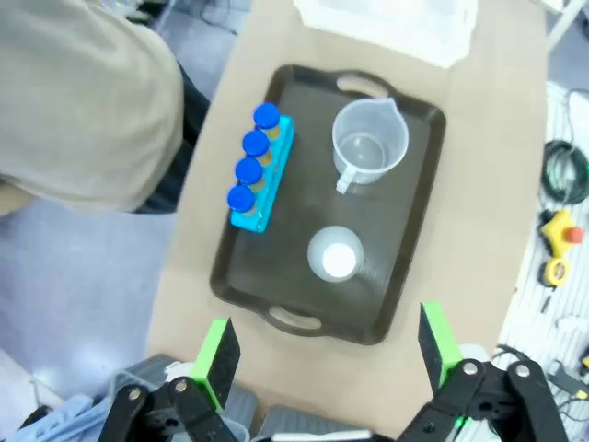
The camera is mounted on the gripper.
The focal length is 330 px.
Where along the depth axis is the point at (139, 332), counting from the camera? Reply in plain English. Close to 1.506 m.
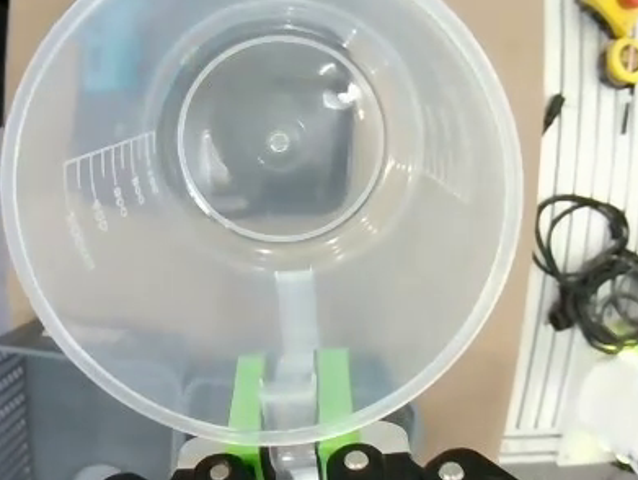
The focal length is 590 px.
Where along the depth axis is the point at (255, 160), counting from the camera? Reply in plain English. Close to 0.185 m.
